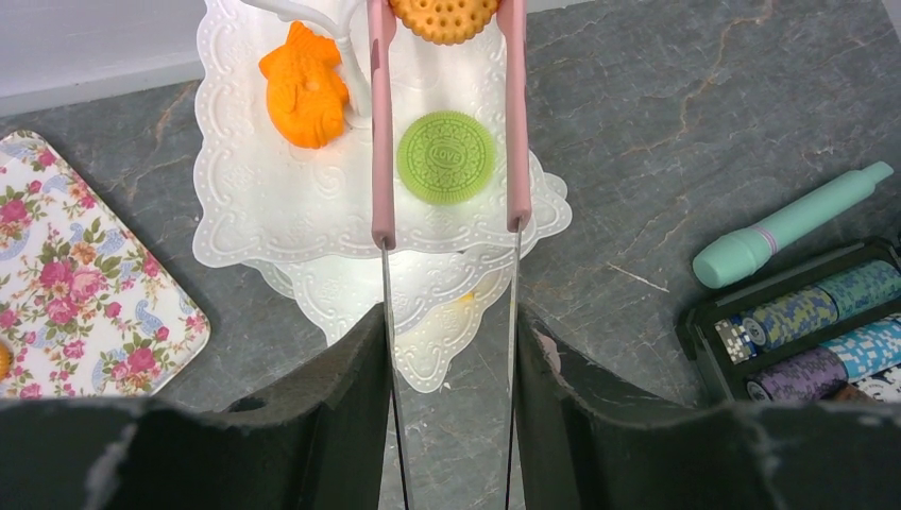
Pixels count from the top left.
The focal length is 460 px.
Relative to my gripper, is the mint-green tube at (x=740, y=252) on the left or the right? right
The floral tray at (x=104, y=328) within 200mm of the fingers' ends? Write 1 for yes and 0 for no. 0
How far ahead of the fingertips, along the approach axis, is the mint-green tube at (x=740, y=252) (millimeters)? 192mm
